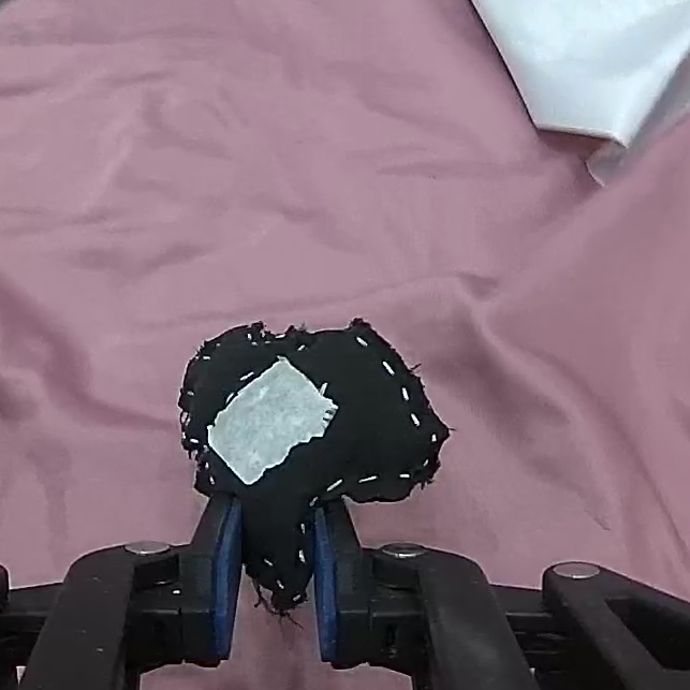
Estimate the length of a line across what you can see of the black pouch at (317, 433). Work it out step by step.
Real size ≈ 4.1 cm
Edges: (219, 493), (415, 374)
Size in pixels = √((415 - 219)² + (493 - 374)²) = 229 px
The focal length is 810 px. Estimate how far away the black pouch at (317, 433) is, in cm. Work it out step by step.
Depth = focal length × real size / size in pixels = 810 × 4.1 / 229 = 14.5 cm
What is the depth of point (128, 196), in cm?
30.6
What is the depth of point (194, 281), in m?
0.270
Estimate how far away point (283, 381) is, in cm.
14.7
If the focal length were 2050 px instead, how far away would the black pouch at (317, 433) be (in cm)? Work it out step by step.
Depth = focal length × real size / size in pixels = 2050 × 4.1 / 229 = 36.7 cm
